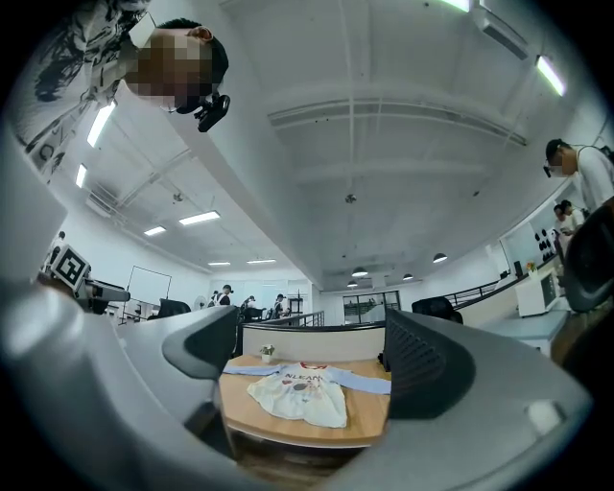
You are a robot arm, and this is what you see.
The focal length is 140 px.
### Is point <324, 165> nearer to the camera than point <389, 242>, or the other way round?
Point <324, 165>.

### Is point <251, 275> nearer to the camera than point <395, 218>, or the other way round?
Point <395, 218>.

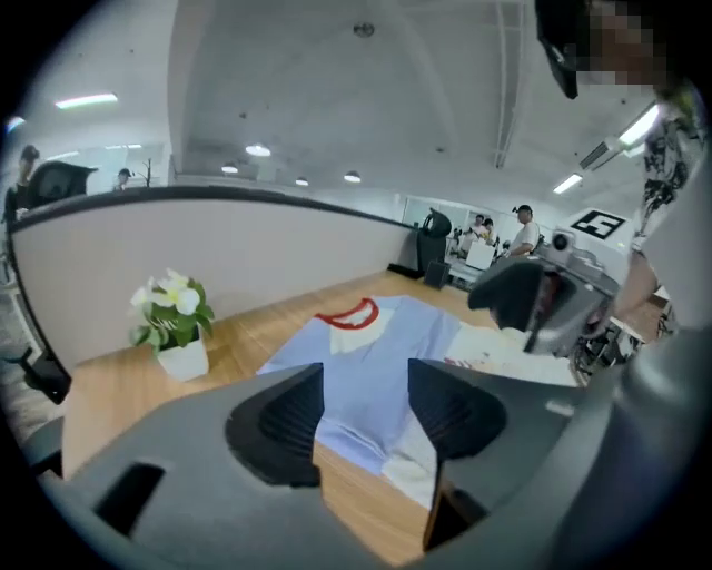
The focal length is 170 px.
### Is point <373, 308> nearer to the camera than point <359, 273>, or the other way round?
Point <373, 308>.

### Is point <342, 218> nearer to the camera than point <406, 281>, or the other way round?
Point <342, 218>.

